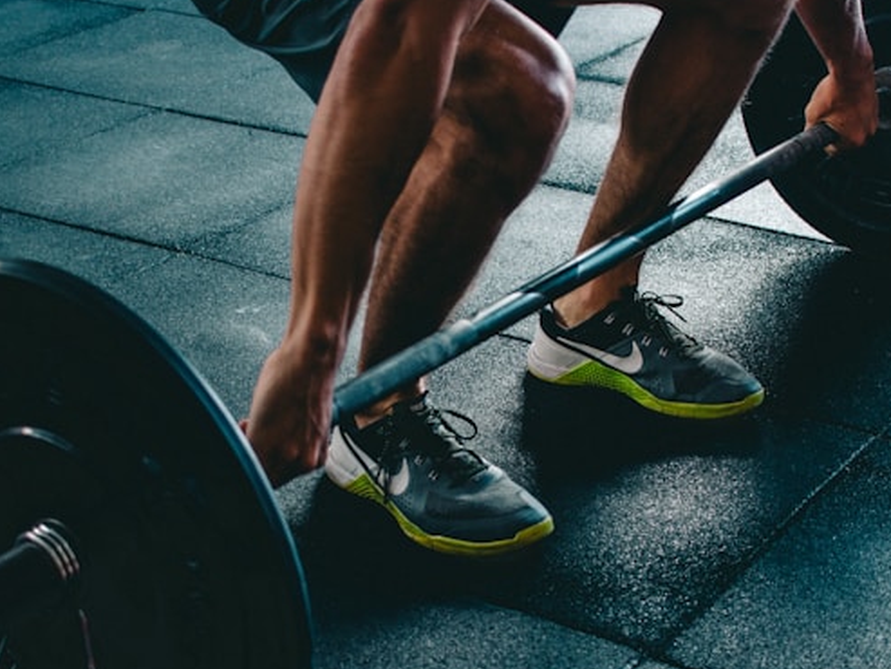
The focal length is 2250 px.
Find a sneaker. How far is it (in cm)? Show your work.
Pixel: (642, 360)
Opposite edges: (537, 331), (763, 393)
Apparent size = √((763 - 537)² + (393 - 331)²) = 234 px
Real size ≈ 26.5 cm
Distance = focal length × real size / apparent size = 2250 × 26.5 / 234 = 254.8 cm
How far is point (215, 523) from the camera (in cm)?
174.7
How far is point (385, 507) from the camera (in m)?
2.375
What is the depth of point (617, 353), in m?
2.547
